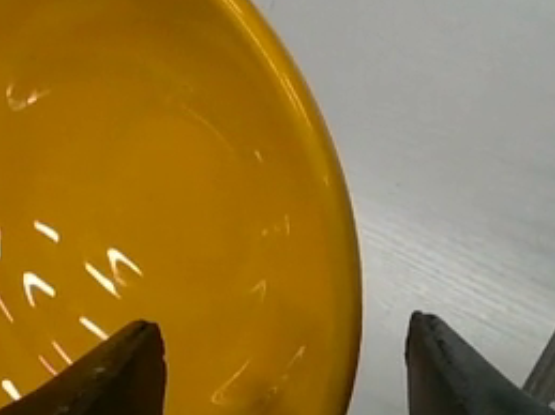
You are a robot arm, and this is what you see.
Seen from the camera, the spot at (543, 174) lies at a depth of 46.0 centimetres.
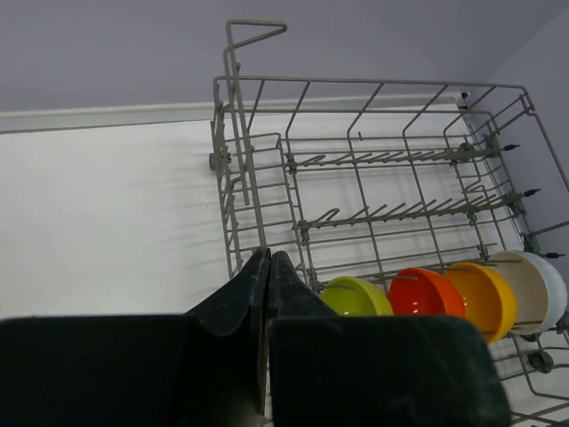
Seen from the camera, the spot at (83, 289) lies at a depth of 43.9 centimetres.
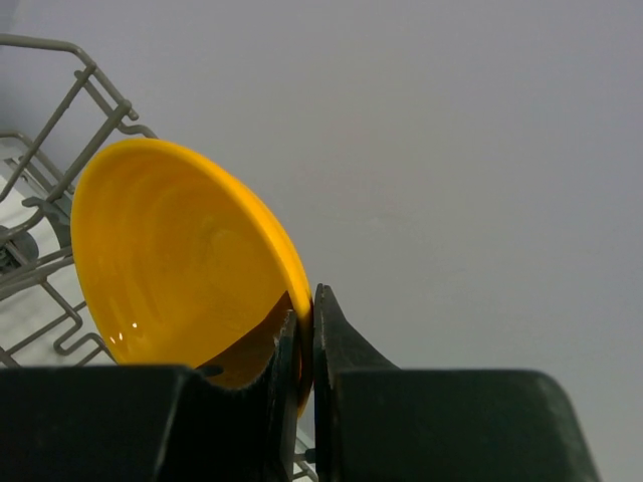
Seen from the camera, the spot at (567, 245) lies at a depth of 29.8 centimetres.
